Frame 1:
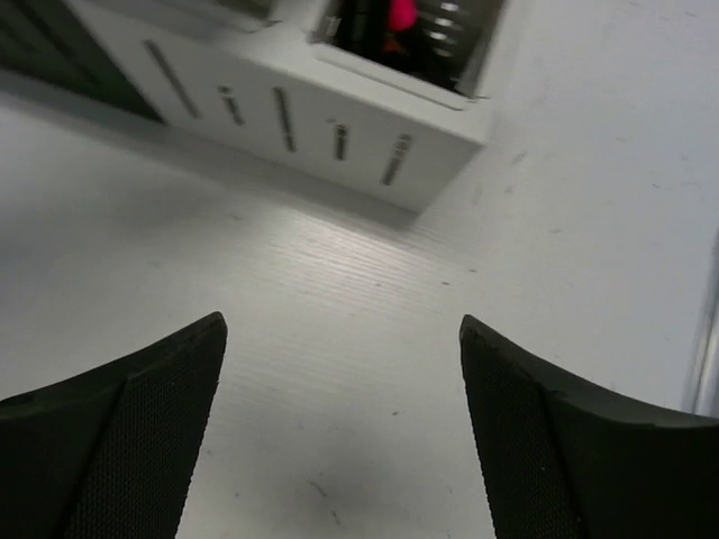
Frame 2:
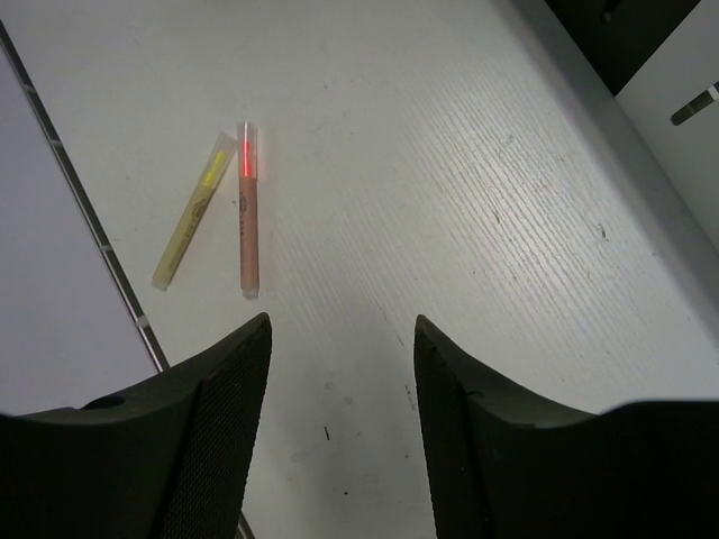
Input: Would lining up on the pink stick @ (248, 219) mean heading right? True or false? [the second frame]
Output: false
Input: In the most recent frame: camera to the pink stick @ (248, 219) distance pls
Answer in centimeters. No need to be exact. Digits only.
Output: 30
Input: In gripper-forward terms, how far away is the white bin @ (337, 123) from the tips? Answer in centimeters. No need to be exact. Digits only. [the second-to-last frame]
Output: 11
